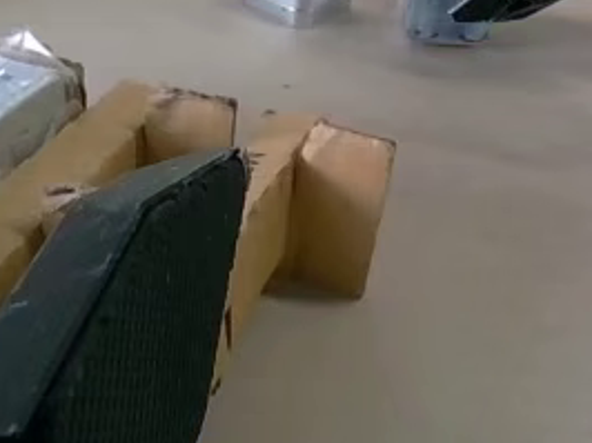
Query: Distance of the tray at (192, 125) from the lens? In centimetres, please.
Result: The tray at (192, 125) sits about 25.3 cm away.
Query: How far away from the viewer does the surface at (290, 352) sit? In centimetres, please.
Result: Approximately 24.5 cm.
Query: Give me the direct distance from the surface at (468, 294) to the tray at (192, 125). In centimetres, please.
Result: That's roughly 9.4 cm.
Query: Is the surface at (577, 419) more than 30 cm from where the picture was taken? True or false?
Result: false
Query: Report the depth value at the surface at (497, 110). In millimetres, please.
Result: Maybe 347 mm.
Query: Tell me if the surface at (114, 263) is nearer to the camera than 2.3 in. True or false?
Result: false
